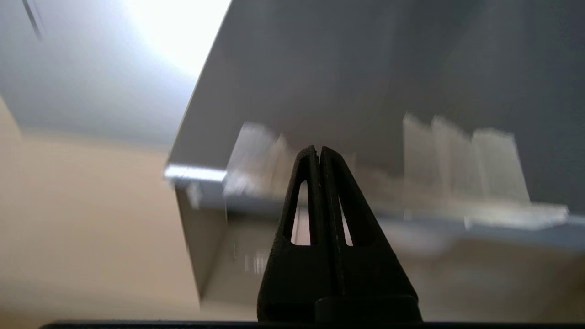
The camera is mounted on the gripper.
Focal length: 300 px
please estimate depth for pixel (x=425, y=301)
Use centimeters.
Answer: Around 122.9 centimeters.
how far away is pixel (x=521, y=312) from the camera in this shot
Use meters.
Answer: About 1.210 meters.
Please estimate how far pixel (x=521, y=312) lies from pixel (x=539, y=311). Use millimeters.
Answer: It comes to 60 millimeters.
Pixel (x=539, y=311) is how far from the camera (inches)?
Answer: Maybe 46.6 inches.
